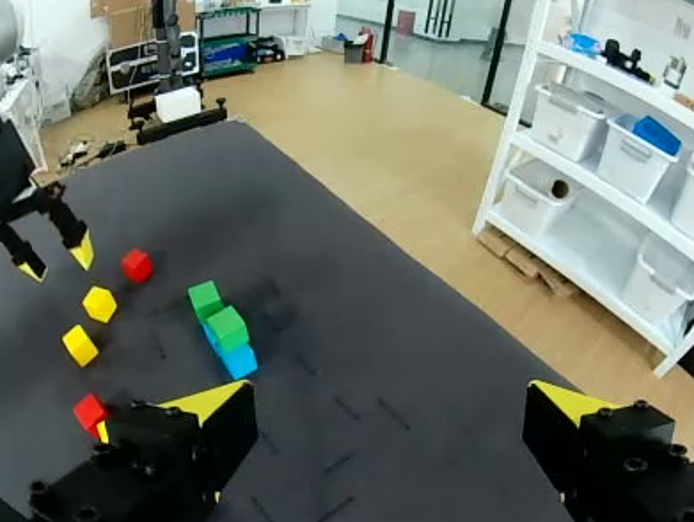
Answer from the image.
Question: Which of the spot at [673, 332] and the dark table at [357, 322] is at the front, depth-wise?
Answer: the dark table at [357, 322]

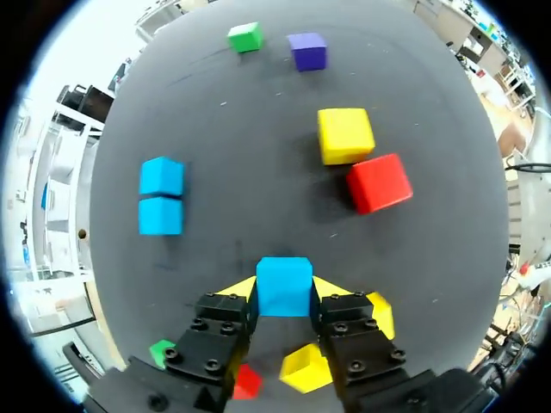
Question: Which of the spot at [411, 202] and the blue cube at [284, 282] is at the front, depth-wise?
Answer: the blue cube at [284, 282]

